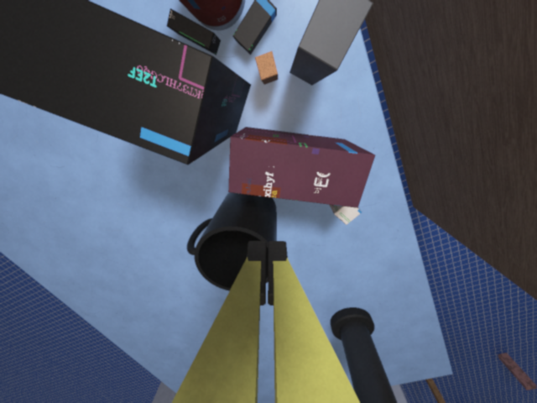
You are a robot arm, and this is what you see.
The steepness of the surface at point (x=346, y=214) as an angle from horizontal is 0°.
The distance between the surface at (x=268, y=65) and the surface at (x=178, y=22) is 4 inches.
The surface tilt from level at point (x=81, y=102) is 0°.
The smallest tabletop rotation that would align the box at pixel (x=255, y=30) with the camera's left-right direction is 50°.
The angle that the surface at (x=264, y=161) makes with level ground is 0°.
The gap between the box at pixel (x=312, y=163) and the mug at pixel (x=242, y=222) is 1 inch.
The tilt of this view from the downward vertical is 25°.
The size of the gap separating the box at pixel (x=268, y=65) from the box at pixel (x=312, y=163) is 2 inches.
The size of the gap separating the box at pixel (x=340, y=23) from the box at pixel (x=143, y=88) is 2 inches.
